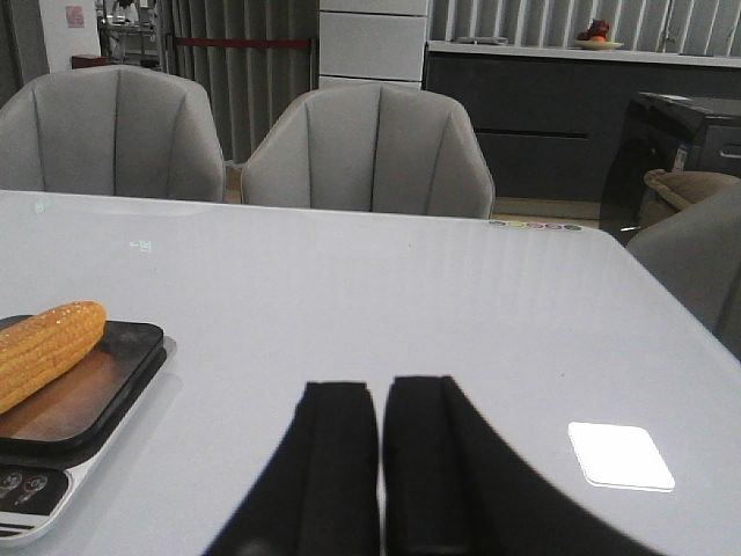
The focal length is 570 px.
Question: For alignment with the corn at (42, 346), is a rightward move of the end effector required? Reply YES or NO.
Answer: NO

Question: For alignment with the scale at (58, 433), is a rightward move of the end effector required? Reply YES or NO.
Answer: NO

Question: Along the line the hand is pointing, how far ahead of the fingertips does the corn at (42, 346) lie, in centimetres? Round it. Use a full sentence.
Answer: To be level with the corn at (42, 346), the gripper must still advance 22 centimetres.

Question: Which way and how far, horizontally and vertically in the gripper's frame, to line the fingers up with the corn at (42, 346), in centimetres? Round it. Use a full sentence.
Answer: The gripper should go 21 centimetres to the left and 11 centimetres down.

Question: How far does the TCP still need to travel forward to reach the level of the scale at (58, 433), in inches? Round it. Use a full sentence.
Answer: The forward offset of the scale at (58, 433) from the gripper's fingertips along the gripper's pointing direction is 7 inches.

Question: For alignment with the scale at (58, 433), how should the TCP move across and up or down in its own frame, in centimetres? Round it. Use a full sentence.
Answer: It's 18 centimetres to the left and 14 centimetres down in the gripper's frame.

